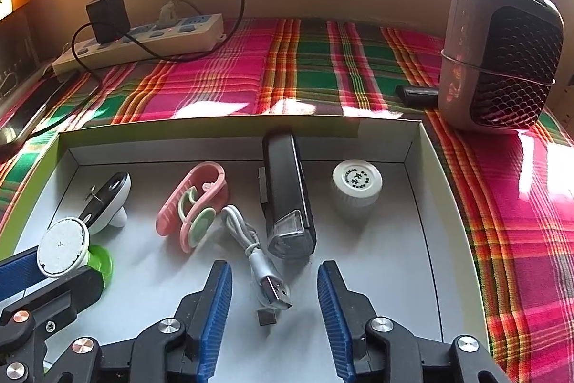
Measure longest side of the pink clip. around 0.043 m
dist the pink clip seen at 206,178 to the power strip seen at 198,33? around 0.221 m
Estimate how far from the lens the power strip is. around 0.287 m
